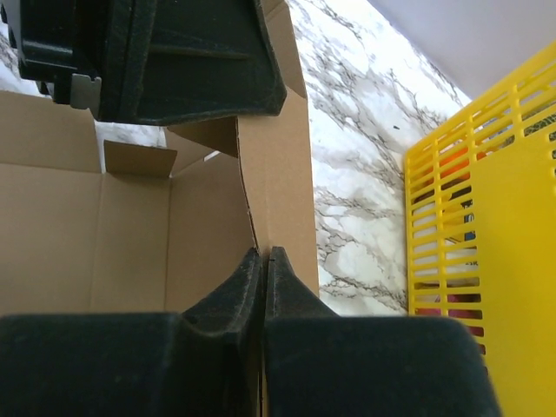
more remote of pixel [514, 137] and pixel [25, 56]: pixel [514, 137]
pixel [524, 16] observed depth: 18 inches
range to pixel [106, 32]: 3 inches
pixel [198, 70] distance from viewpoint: 5 inches
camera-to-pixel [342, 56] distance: 18 inches
